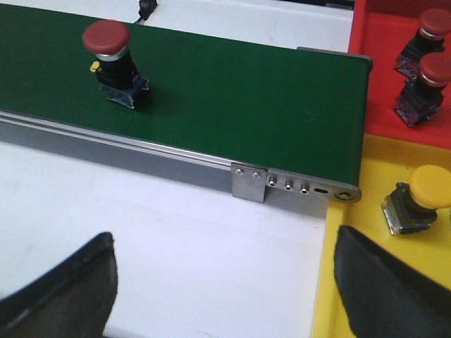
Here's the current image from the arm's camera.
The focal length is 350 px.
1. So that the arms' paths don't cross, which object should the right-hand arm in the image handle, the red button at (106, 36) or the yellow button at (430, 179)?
The yellow button
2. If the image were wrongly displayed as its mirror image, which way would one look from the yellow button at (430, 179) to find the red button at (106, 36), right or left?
Right
